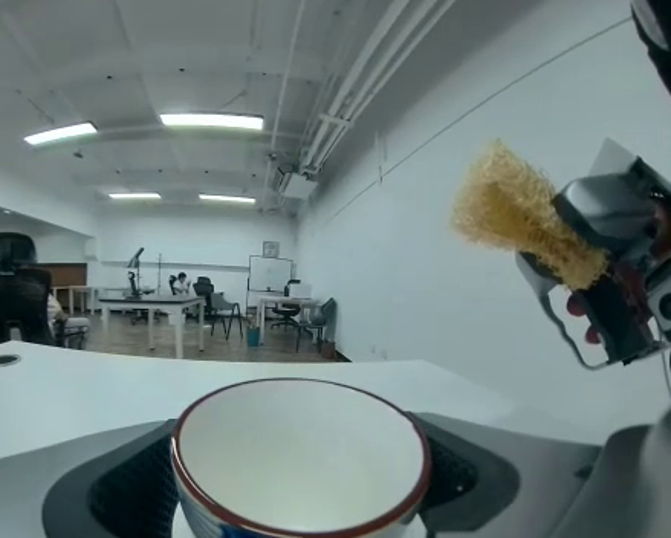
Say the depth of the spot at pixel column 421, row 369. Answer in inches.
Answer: 17.0
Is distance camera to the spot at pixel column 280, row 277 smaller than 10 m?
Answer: Yes.
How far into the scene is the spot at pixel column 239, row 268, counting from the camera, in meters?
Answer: 5.527
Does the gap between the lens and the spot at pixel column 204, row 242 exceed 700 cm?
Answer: No.
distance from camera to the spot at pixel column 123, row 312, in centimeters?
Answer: 447.3
